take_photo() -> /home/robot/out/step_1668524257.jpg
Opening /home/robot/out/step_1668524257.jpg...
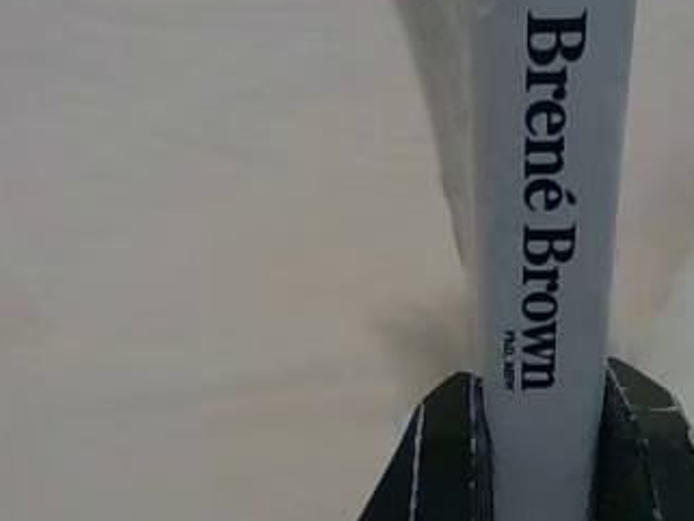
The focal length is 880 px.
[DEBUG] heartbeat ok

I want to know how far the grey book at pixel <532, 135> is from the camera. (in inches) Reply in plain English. The photo places the grey book at pixel <532, 135> at a depth of 2.8 inches.
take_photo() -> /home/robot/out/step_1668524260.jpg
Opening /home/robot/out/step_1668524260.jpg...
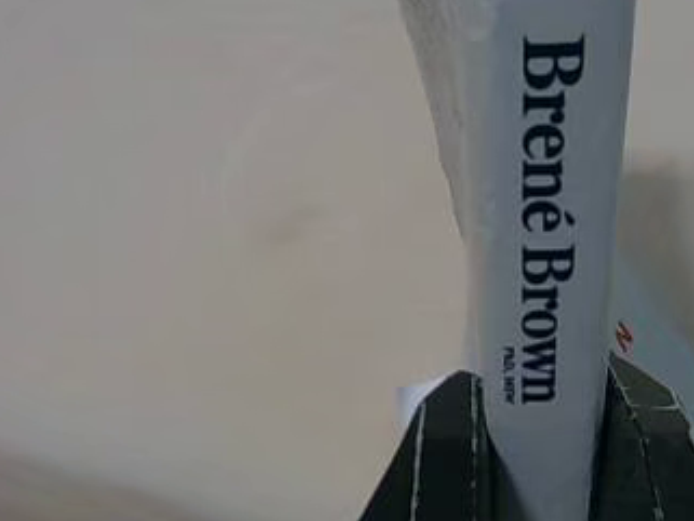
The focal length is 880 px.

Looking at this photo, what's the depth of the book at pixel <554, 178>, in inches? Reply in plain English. The distance between the lens and the book at pixel <554, 178> is 2.8 inches.
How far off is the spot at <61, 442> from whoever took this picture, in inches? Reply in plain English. The spot at <61, 442> is at a depth of 17.1 inches.
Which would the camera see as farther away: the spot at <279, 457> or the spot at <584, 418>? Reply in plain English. Between the spot at <279, 457> and the spot at <584, 418>, the greater distance from the camera belongs to the spot at <279, 457>.
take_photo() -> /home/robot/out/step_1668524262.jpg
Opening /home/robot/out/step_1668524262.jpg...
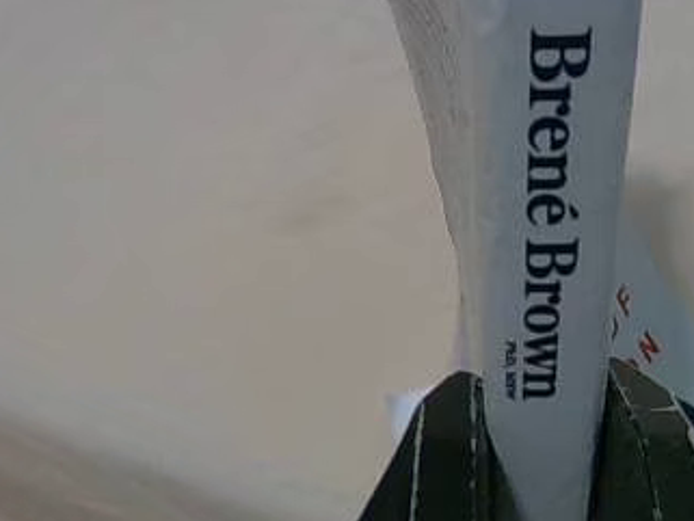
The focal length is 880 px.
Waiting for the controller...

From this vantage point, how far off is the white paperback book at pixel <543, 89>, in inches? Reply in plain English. The white paperback book at pixel <543, 89> has a depth from the camera of 2.6 inches.
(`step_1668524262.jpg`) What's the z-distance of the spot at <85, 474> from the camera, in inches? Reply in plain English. The spot at <85, 474> sits 16.5 inches from the camera.
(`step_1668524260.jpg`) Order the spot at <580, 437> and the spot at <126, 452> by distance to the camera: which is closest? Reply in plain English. Of the spot at <580, 437> and the spot at <126, 452>, nearest the camera position is the spot at <580, 437>.
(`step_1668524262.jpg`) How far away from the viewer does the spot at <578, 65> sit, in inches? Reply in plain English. Seen from the camera, the spot at <578, 65> lies at a depth of 2.5 inches.
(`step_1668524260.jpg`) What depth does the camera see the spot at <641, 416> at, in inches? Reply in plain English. The spot at <641, 416> has a depth from the camera of 3.3 inches.
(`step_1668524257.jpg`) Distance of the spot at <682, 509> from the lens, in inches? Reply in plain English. The photo places the spot at <682, 509> at a depth of 2.9 inches.
